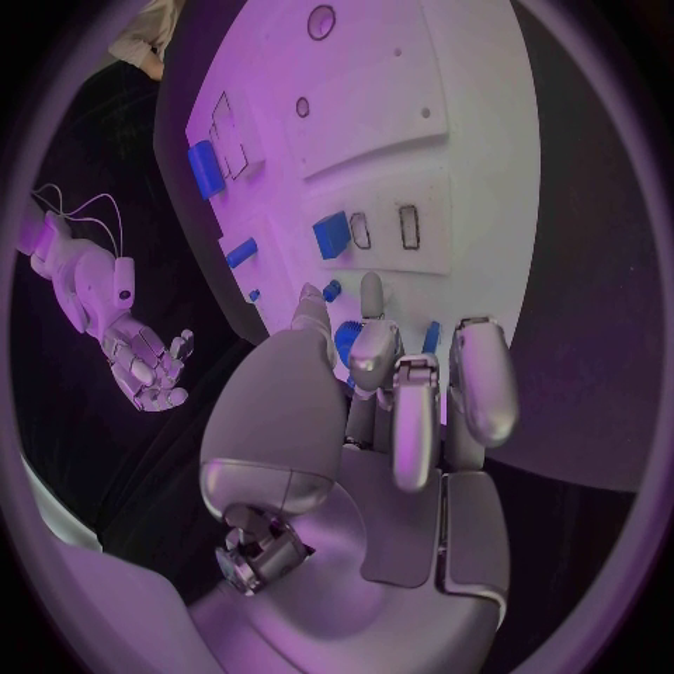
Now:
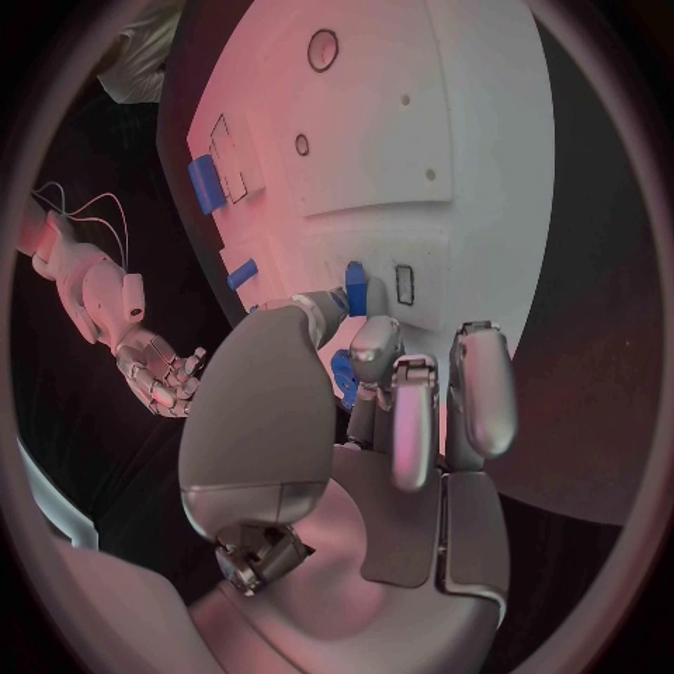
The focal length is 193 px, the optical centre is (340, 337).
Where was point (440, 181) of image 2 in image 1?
[435, 117]
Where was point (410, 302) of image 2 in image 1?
[416, 246]
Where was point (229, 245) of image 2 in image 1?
[228, 228]
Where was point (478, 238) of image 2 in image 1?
[476, 169]
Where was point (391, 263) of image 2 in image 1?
[394, 206]
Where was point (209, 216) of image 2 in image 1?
[207, 203]
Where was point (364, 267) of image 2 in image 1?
[367, 217]
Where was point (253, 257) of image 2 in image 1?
[253, 236]
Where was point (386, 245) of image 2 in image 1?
[388, 188]
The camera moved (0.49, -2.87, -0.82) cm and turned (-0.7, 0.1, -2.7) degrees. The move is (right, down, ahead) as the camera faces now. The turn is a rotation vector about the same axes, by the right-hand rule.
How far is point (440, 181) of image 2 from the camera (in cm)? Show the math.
In image 1: (435, 117)
Lens distortion: too large to triangulate
Depth by eye ≈ 7.4 cm
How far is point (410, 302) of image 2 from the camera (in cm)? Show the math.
In image 1: (416, 246)
Lens distortion: too large to triangulate
Depth by eye ≈ 12.3 cm
